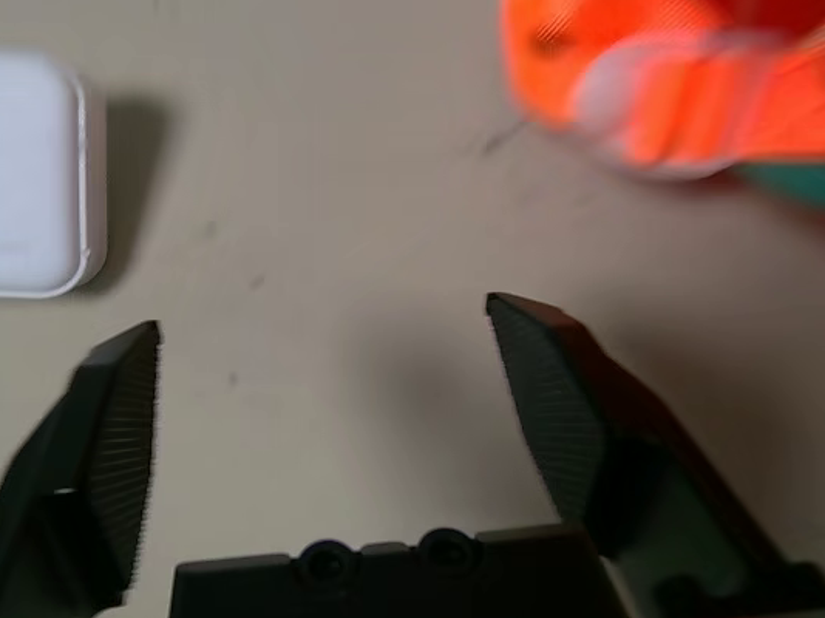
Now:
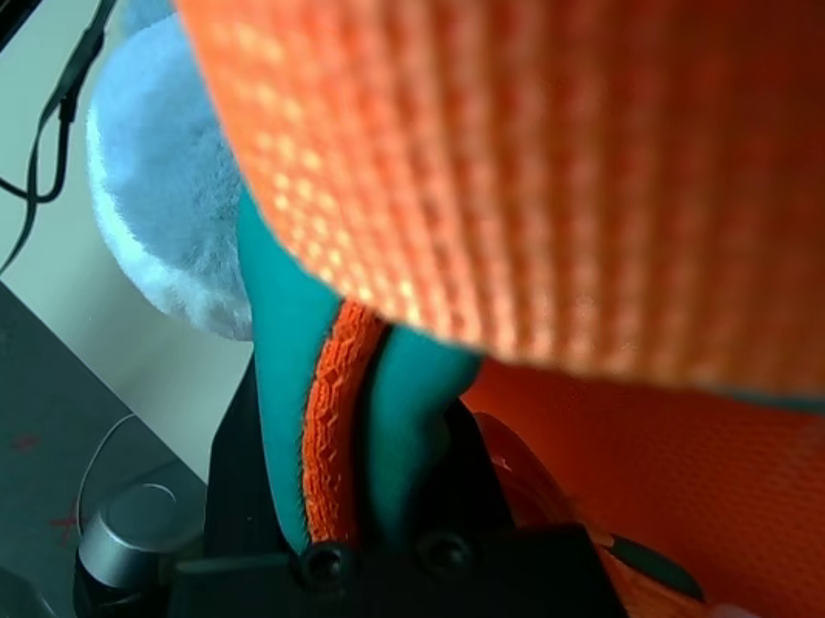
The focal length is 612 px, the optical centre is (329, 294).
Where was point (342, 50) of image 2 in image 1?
out of view
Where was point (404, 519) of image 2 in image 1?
moved
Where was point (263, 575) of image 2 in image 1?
on the gripper
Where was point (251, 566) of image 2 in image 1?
on the gripper
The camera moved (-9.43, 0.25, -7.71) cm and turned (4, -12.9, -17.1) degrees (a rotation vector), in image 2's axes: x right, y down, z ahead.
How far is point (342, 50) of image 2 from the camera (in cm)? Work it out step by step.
In image 1: out of view, so can't triangulate
Estimated depth ~ 4.6 cm
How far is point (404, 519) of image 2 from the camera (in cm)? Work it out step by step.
In image 1: it moved, so can't triangulate
Estimated depth ~ 7.7 cm
